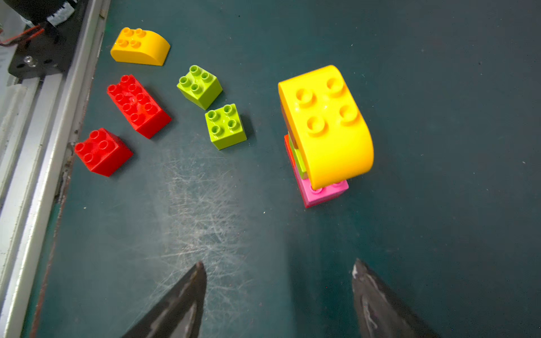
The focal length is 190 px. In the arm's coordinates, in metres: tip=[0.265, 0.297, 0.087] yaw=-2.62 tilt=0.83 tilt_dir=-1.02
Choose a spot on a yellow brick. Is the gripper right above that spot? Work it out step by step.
Yellow brick: at (325, 123)
Spot straight below the gripper: (276, 262)
Offset right in the image ≈ 0.025 m
Offset up in the image ≈ 0.066 m
Image right, in the arm's axes = (cos(yaw), sin(yaw)) = (cos(-2.62), sin(-2.62)) = (-0.867, -0.498)
Image up, in the arm's axes = (-sin(yaw), cos(yaw)) = (0.498, -0.867)
Move = offset right × image right + offset up × image up = 0.025 × (-0.867, -0.498) + 0.066 × (0.498, -0.867) = (0.011, -0.070) m
Target = tip + move = (0.265, 0.297) + (0.011, -0.070) = (0.276, 0.227) m
Distance to move = √(0.011² + (-0.070)²) = 0.071 m
Lined up (within 0.02 m)? 0.071 ≥ 0.02, so no
